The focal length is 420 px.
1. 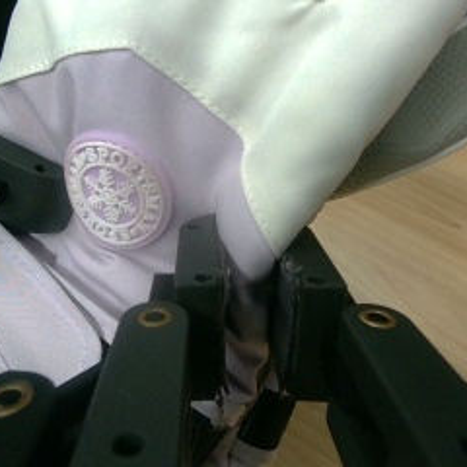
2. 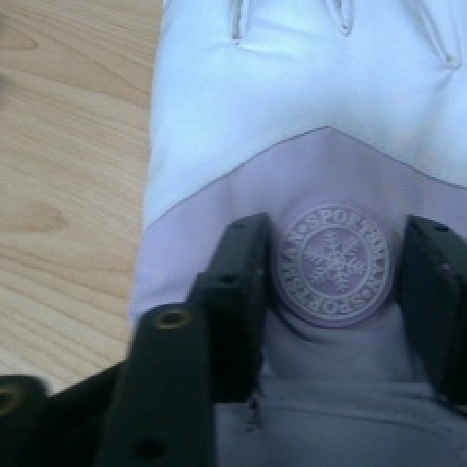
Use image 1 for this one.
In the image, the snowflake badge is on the left.
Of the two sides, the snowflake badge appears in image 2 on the right.
